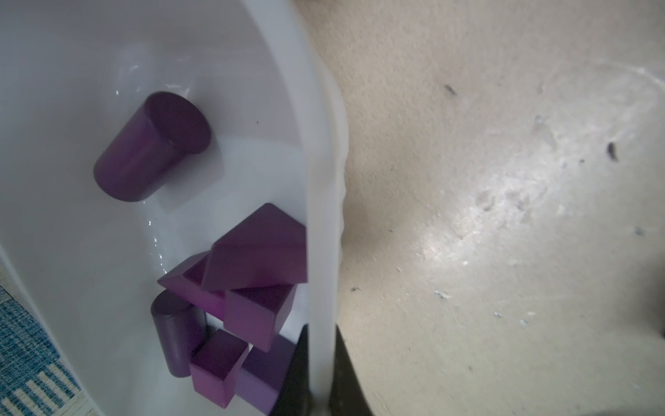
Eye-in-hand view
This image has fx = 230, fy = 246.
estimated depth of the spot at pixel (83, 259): 136mm
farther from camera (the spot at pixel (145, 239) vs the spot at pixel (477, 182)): the spot at pixel (145, 239)
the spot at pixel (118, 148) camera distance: 109mm
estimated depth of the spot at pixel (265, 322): 114mm
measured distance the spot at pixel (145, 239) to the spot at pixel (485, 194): 199mm
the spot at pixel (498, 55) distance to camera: 77mm
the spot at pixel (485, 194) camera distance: 93mm
